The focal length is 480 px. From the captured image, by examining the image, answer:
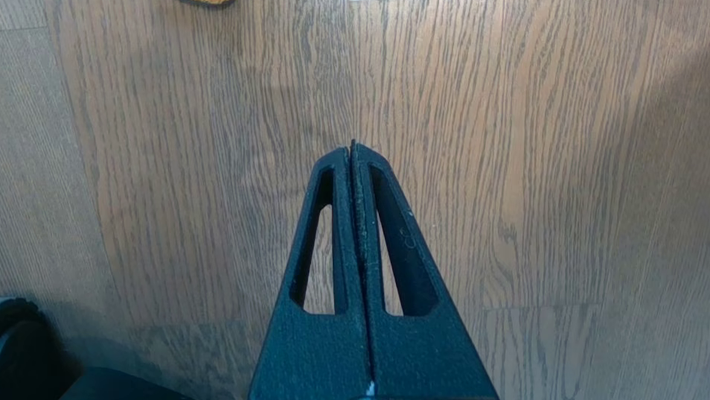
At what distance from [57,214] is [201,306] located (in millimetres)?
163

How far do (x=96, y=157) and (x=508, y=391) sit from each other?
47.7 centimetres

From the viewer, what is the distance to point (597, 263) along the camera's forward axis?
18.65 inches

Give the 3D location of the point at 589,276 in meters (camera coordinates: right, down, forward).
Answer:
(0.221, 0.072, 0.480)

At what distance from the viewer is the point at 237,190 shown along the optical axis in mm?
428

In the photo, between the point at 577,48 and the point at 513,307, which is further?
the point at 513,307

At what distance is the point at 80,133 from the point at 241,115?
14.5 centimetres

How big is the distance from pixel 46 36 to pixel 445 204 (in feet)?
1.20

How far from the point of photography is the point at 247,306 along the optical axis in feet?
1.57

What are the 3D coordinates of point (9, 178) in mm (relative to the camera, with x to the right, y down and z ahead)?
(-317, -19, 415)

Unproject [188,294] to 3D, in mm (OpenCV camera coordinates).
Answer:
(-166, 94, 472)

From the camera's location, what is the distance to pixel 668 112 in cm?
41.7

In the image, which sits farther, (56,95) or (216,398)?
(216,398)

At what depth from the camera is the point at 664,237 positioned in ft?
1.53

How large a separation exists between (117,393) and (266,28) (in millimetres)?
385

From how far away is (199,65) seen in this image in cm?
38.3

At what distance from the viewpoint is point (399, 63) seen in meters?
0.39

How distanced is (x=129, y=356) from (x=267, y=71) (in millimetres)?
340

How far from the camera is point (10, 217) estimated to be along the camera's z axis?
0.43 m

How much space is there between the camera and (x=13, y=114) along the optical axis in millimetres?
391

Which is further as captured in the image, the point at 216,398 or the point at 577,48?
the point at 216,398
